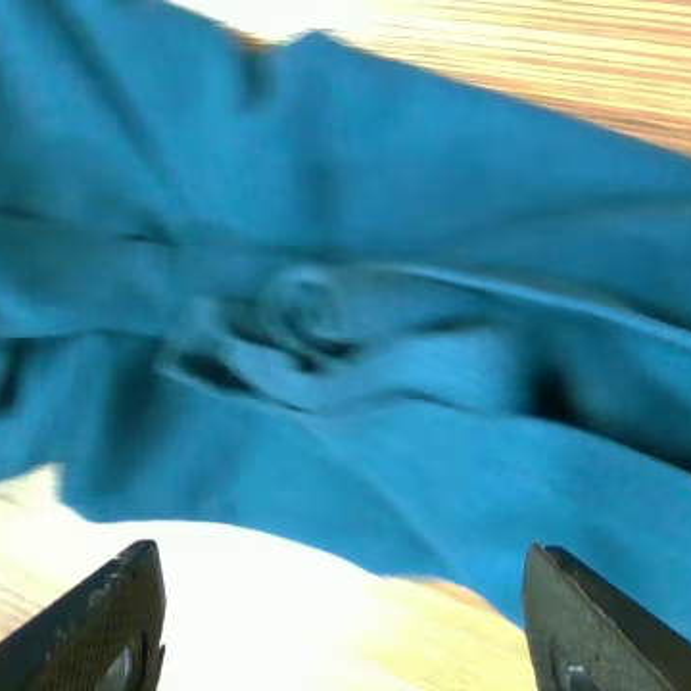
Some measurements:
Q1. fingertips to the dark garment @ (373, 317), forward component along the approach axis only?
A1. About 11.6 cm.

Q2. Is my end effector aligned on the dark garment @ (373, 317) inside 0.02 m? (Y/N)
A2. Y

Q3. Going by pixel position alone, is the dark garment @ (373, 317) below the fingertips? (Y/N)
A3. N.

